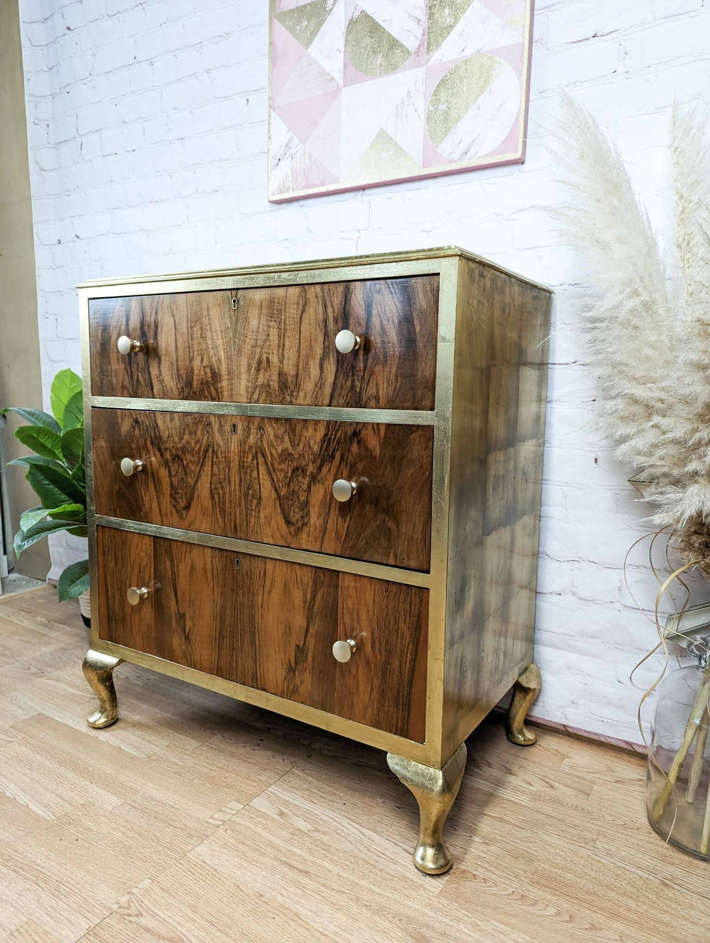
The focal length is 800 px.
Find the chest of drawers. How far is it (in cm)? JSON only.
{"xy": [325, 498], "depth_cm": 116.1}
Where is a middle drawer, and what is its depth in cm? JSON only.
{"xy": [269, 479], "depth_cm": 121.1}
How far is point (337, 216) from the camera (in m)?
1.642
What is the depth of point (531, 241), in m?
1.424
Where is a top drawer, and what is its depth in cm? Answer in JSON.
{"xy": [272, 343], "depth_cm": 118.4}
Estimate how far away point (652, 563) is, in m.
1.369
